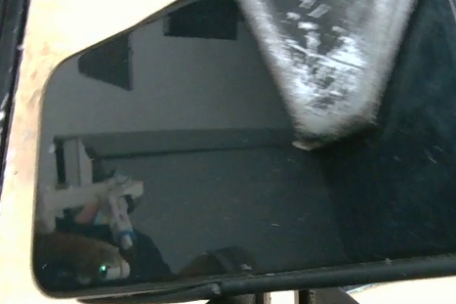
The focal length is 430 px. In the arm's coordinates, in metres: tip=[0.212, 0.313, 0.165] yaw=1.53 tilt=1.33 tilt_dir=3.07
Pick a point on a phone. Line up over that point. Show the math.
Phone: at (196, 204)
Where the gripper would land: (282, 254)
Error right in the image: about -0.027 m
Error up in the image: about -0.008 m (as if seen from straight overhead; perspective puts the point's pixel above the landing spot)
Image right, in the arm's axes = (cos(yaw), sin(yaw)) = (cos(1.53), sin(1.53)) = (0.041, 0.999)
Image up, in the arm's axes = (-sin(yaw), cos(yaw)) = (-0.999, 0.041)
Move = error right * image right + error up * image up = -0.027 * (0.041, 0.999) + (-0.008) * (-0.999, 0.041) = (0.007, -0.027) m
Target = tip + move = (0.212, 0.313) + (0.007, -0.027) = (0.219, 0.286) m
Length of the move = sqrt(0.007^2 + (-0.027)^2) = 0.028 m
Lined up to begin with (within 0.02 m)? 0.028 >= 0.02, so no
